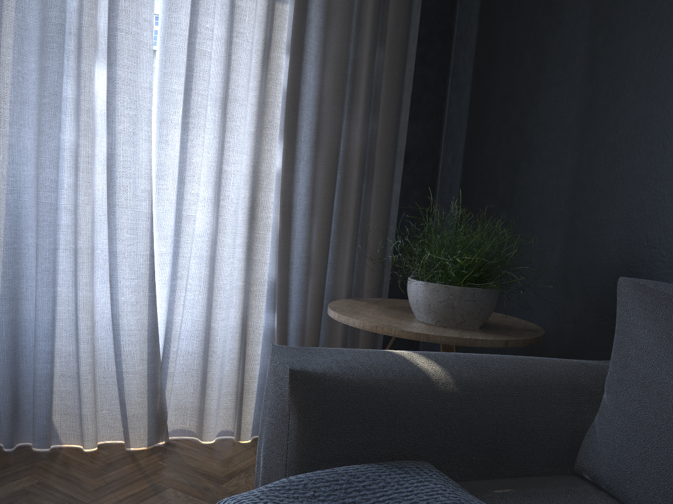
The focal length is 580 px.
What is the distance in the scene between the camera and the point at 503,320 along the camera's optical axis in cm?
167

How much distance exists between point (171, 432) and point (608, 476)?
1.58 metres

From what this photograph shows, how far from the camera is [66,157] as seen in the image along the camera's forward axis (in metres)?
1.90

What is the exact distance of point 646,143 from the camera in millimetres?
1431

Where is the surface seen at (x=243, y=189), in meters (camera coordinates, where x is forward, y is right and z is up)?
(2.10, -0.34, 0.26)

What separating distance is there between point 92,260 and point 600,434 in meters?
1.59

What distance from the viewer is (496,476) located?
1073 mm

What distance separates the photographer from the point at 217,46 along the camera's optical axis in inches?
79.9

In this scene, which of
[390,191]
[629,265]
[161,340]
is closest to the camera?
[629,265]

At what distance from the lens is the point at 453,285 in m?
1.53

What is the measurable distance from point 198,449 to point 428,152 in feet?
4.87

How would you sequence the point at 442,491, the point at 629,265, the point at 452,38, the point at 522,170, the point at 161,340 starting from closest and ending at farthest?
the point at 442,491
the point at 629,265
the point at 522,170
the point at 161,340
the point at 452,38

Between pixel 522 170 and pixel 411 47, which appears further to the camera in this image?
pixel 411 47

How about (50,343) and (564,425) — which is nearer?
(564,425)

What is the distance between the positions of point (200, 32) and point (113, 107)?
1.26ft

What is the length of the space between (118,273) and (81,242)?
0.15m

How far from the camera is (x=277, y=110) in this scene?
2.06m

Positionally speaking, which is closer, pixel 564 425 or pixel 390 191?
pixel 564 425

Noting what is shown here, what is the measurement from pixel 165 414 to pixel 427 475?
1.36m

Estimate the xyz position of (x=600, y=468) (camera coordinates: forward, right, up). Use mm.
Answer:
(981, 444, -349)

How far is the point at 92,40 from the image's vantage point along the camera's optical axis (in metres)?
1.85

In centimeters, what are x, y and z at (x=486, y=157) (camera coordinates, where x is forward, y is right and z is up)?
(215, 55, 38)

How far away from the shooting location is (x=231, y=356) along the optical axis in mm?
2148
